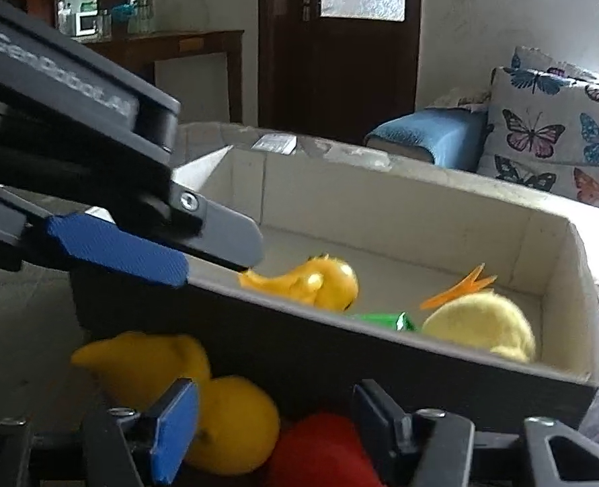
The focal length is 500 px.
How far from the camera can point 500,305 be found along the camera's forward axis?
8.97 inches

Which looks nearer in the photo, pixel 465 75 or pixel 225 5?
pixel 465 75

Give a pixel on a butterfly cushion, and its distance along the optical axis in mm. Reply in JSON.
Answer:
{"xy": [571, 133], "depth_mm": 1406}

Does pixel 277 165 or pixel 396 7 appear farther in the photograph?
pixel 396 7

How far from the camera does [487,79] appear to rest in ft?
6.093

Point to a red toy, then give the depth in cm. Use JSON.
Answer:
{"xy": [322, 469], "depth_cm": 18.4}

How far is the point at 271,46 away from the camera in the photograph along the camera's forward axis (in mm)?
2422

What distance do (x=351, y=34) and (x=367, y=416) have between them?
2.491m

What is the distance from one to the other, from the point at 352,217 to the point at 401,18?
219.5 cm

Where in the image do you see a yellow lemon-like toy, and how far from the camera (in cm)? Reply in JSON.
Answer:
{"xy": [237, 432], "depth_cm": 18.5}

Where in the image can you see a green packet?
(382,321)

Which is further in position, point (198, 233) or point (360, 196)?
point (360, 196)

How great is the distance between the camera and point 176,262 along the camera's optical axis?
7.64 inches

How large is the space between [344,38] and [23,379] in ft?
7.936

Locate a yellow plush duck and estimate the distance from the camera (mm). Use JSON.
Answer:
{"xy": [146, 358], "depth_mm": 209}

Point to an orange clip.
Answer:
(460, 291)

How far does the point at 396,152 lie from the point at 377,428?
1291 mm

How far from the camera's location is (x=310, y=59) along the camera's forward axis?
250.3 centimetres

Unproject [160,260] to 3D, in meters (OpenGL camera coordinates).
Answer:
(-0.054, -0.006, -0.188)

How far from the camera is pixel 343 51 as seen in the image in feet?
7.837

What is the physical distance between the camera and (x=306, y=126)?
2622mm

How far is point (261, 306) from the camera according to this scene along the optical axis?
0.682 ft

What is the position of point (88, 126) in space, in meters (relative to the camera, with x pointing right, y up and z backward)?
(-0.042, 0.024, -0.093)
